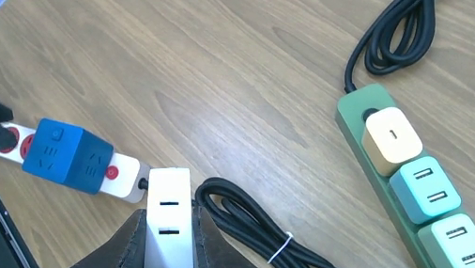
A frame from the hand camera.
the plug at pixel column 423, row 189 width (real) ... 3.6cm.
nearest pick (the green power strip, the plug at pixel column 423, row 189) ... The plug.
